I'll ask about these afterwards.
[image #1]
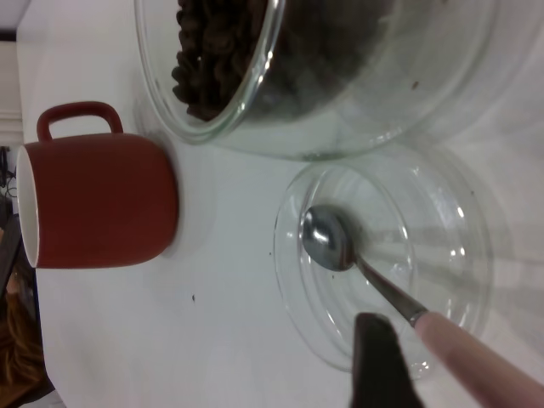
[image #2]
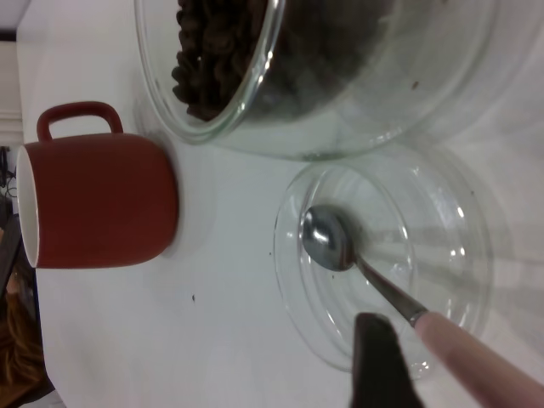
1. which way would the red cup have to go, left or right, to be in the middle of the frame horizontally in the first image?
right
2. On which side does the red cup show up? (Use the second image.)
left
